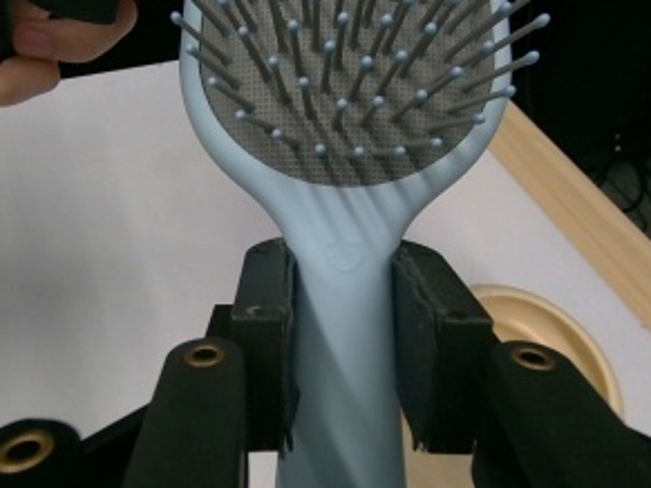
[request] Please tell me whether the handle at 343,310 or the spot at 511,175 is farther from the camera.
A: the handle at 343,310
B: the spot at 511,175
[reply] B: the spot at 511,175
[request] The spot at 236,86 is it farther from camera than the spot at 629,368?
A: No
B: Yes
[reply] A: No
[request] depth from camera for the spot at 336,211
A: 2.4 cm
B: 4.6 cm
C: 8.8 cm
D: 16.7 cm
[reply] C: 8.8 cm
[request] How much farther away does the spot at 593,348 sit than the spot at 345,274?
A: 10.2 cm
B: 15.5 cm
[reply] B: 15.5 cm
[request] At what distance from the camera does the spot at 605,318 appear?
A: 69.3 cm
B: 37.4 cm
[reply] B: 37.4 cm
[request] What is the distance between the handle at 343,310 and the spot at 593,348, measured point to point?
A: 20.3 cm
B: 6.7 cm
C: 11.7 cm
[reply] A: 20.3 cm
